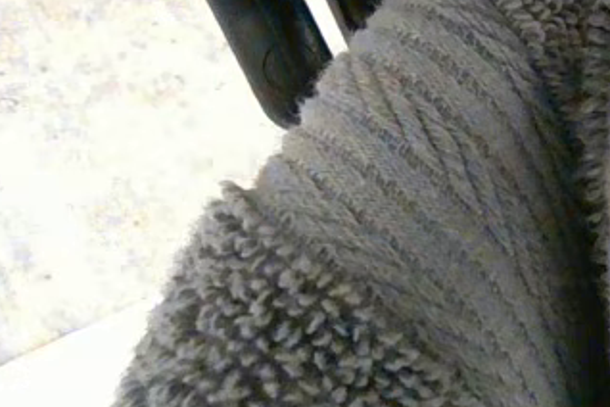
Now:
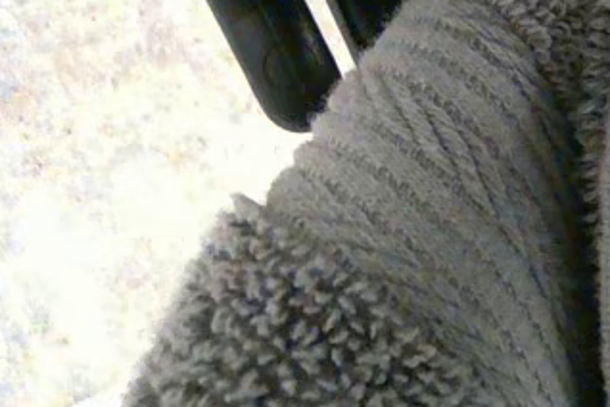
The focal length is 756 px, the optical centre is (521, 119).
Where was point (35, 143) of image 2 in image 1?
[10, 79]
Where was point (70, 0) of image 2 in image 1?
out of view
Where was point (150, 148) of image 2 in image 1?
[127, 86]
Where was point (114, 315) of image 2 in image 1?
[95, 252]
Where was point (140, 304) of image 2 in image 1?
[121, 241]
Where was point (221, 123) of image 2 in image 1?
[198, 62]
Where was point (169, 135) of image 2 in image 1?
[146, 73]
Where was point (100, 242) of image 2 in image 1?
[79, 180]
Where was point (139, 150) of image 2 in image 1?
[115, 88]
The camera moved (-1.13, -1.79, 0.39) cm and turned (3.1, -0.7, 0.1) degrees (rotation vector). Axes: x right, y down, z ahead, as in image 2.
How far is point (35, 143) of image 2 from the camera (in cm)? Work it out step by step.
Match in image 1: (10, 79)
Lens distortion: too large to triangulate
Depth ≈ 61.6 cm
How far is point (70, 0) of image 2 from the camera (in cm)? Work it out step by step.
Match in image 1: out of view, so can't triangulate
Depth ≈ 61.0 cm
